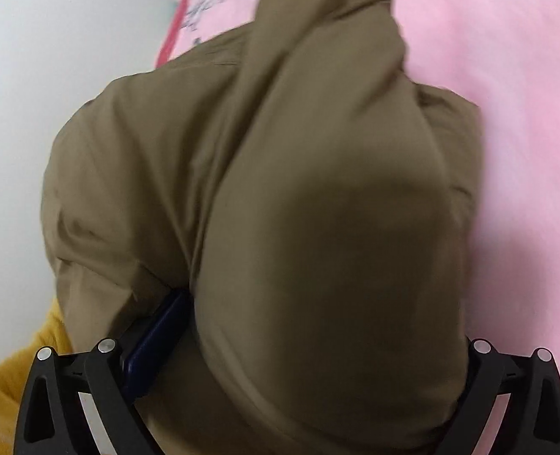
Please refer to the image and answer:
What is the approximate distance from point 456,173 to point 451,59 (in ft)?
0.252

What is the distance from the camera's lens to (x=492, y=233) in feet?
0.301

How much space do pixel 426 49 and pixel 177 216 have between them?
0.560 feet

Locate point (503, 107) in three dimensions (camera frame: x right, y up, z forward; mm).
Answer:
(113, 61, 84)

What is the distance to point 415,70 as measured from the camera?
123mm

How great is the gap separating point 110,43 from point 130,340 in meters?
1.351

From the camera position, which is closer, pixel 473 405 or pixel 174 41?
pixel 473 405

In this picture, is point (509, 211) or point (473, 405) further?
point (509, 211)

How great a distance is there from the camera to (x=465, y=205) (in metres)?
0.097

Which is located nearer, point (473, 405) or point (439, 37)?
point (473, 405)

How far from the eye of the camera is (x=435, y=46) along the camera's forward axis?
10.9 cm

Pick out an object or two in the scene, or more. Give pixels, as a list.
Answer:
- pink printed blanket (550, 164)

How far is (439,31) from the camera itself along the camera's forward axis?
0.105 m

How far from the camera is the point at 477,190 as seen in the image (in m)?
0.097

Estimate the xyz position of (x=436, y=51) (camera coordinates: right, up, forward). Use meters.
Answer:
(0.094, 0.107, 0.109)

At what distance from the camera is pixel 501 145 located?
0.088 m

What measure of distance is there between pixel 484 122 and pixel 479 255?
68mm

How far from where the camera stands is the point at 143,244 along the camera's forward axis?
0.350 ft
